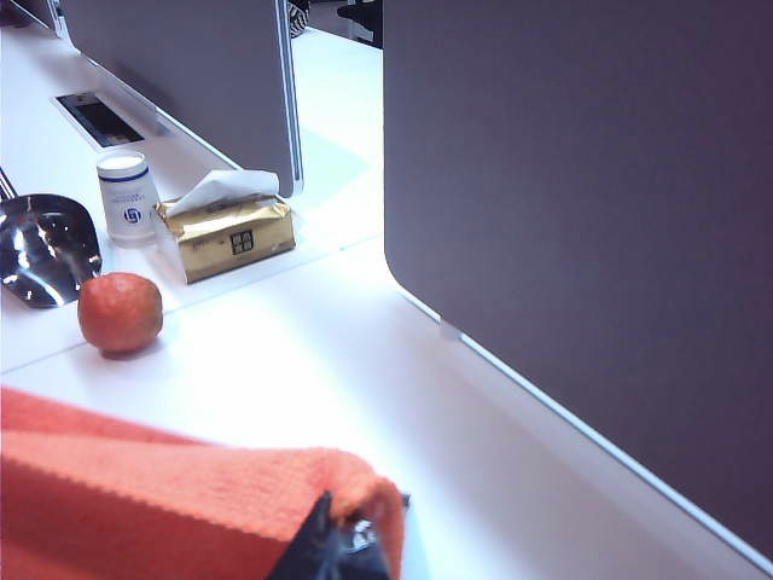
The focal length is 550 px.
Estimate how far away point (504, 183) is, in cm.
40.3
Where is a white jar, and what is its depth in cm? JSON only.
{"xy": [129, 196], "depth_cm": 64.7}
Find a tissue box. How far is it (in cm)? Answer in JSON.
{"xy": [215, 238], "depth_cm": 60.3}
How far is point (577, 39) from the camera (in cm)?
31.8
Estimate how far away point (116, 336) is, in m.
0.49
